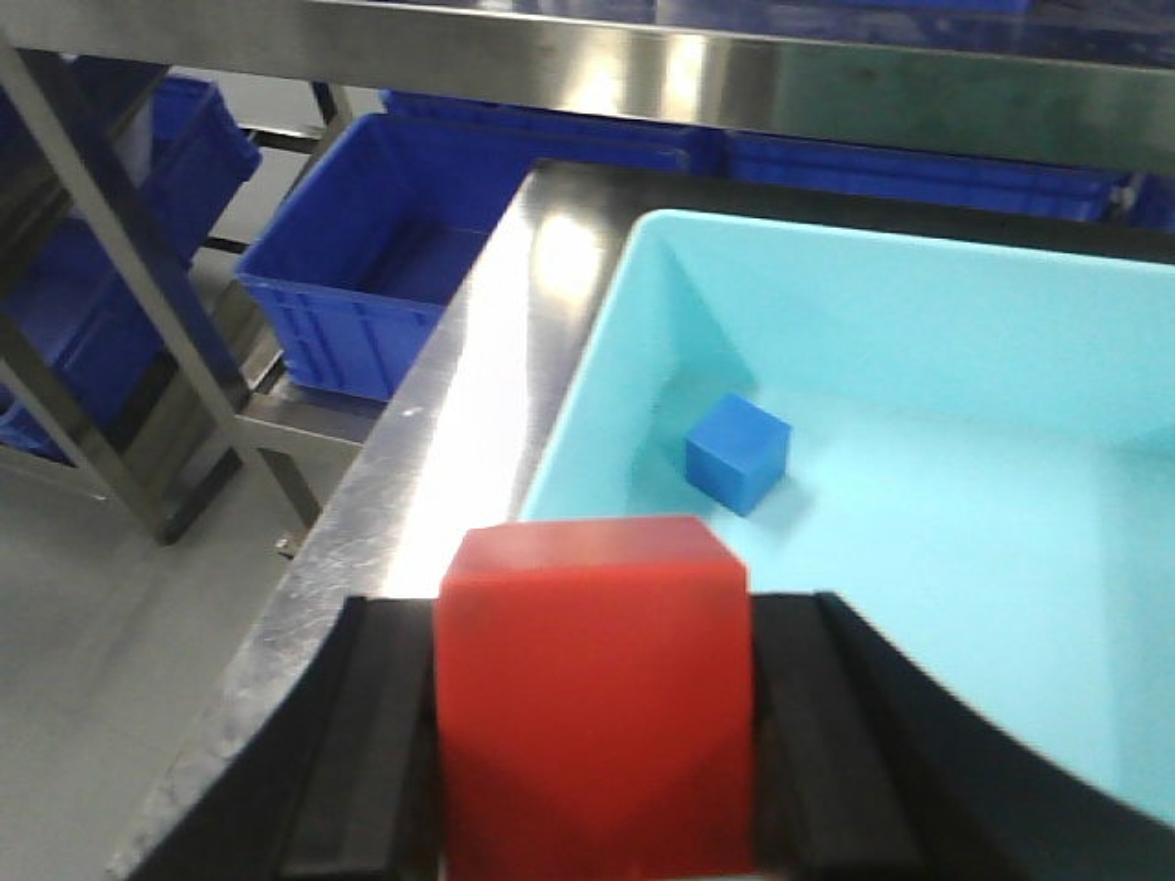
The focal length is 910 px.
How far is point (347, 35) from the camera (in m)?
0.576
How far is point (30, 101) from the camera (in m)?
0.723
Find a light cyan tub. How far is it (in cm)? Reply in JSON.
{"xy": [606, 347], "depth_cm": 37.1}
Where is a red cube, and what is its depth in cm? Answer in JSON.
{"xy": [599, 716], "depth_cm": 9.7}
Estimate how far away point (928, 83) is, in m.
0.482
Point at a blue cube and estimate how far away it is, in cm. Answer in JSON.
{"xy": [738, 452], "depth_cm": 39.1}
